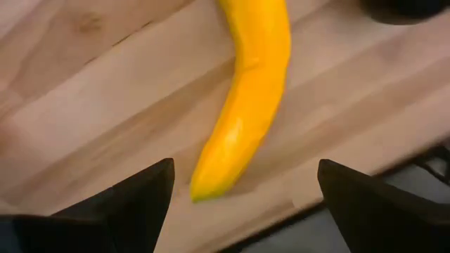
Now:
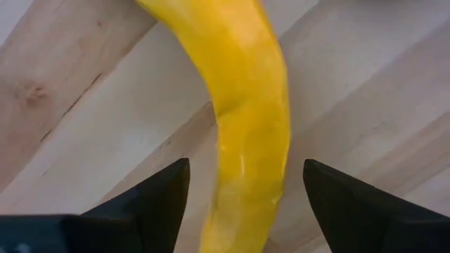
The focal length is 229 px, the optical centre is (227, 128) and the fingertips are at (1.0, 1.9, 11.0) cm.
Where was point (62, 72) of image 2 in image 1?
[119, 12]
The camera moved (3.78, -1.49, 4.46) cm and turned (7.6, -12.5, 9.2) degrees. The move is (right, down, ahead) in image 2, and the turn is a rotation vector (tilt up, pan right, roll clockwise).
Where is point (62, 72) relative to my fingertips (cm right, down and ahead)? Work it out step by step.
Same point in image 1: (119, 12)
Lens distortion: small
Corrected for the turn = (119, 12) rotated by (-7.6, 12.5, -9.2) degrees = (166, 67)
Parallax in x = 166 − 62 = 104 px
Pixels from centre = 166 − 227 = -61 px
Depth = (focal length × move right − pixels from centre × move ahead) / parallax = (229 × 3.78 − (-61) × 4.46) / 104 = (865.62 − (-272.06)) / 104 = 1137.68 / 104 = 10.9 cm
Right of the camera = (x − centre x) × depth / focal length = (62 − 227) × 10.9 / 229 = -7.9 cm
Down from the camera = (y − centre y) × depth / focal length = (72 − 128) × 10.9 / 229 = -2.7 cm
From the fingertips = (right, down, depth) − fingertips = (-7.9, -2.7, 10.9) − (1.0, 1.9, 11.0) = (-8.9, -4.6, -0.1) cm
Between the fingers? no
